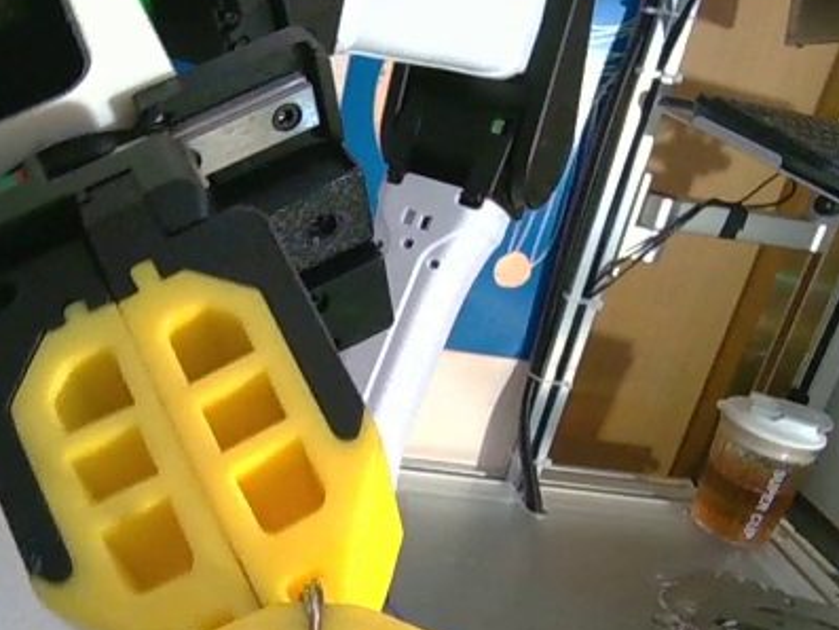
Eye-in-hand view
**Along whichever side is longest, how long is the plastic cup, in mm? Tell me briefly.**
Somewhere around 146 mm.

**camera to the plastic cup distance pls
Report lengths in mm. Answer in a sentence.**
The plastic cup sits about 754 mm away.

